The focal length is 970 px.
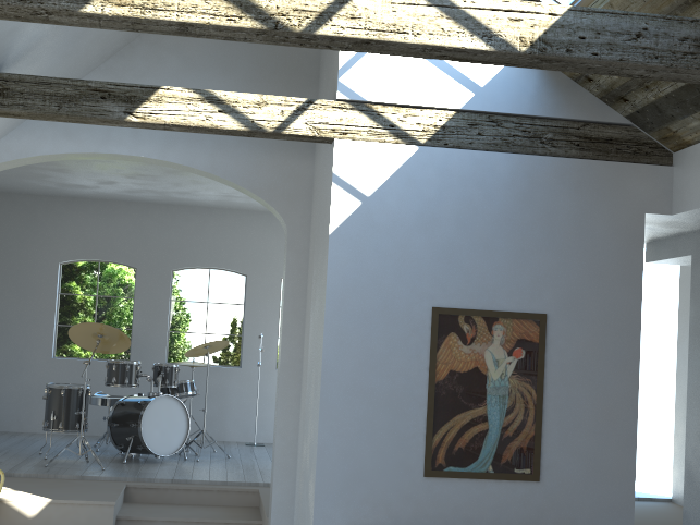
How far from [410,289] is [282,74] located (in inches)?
87.3

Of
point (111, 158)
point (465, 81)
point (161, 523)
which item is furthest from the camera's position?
point (161, 523)

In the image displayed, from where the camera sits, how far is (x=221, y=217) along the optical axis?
1229cm

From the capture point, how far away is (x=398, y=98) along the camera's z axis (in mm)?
6082

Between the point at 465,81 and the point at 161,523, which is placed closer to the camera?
the point at 465,81

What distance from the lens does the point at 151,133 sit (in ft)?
23.3

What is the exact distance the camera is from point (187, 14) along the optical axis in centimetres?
396

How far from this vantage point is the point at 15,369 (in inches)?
464

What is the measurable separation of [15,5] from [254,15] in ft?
3.12

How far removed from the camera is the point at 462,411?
5988 millimetres

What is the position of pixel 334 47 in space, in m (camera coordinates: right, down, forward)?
(-0.07, -0.93, 4.19)

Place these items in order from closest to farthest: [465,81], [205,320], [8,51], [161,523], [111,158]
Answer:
[8,51] → [465,81] → [111,158] → [161,523] → [205,320]

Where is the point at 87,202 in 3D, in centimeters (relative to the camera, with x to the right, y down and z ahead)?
(-329, -76, 1207)

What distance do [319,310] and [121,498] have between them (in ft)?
10.3

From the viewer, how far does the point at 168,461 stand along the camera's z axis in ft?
32.4

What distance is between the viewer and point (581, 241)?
6180 mm

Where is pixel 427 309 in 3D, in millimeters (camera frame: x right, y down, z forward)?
(480, 295, 6005)

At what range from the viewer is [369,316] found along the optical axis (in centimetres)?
595

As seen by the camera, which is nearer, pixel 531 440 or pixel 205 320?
pixel 531 440

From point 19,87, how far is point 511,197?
10.1ft

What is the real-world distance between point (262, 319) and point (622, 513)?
22.5 ft

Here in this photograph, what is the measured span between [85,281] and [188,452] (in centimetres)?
279

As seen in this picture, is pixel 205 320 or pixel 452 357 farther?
pixel 205 320
